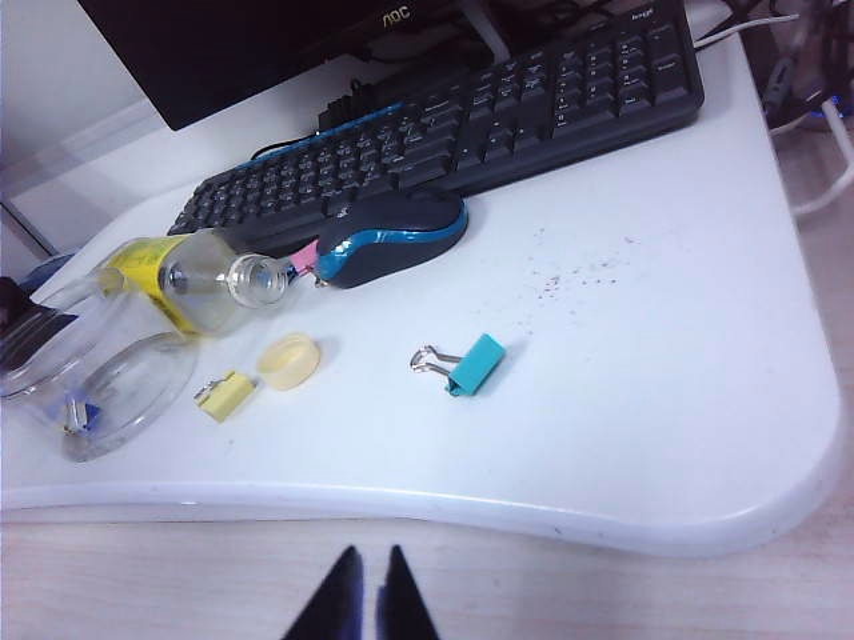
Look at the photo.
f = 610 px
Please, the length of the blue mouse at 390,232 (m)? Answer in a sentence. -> In real life, the blue mouse at 390,232 is about 0.091 m long.
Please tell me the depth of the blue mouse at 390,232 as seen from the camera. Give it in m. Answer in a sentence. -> The estimated depth of the blue mouse at 390,232 from the camera is 0.340 m.
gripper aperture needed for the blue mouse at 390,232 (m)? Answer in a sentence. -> The width of the blue mouse at 390,232 is 0.046 m.
